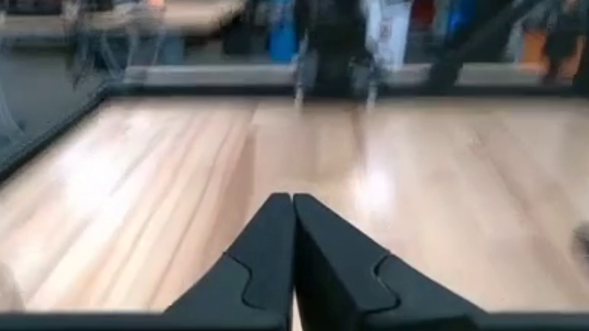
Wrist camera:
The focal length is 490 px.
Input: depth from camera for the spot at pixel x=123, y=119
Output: 26.7 in.
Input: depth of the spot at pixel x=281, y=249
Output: 3.1 in.
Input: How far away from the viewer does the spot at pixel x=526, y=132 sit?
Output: 24.5 in.
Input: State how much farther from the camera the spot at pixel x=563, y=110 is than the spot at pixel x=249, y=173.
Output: 6.7 in.
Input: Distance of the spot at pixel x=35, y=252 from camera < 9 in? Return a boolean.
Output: False
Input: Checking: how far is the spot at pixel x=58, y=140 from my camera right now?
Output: 23.8 in.
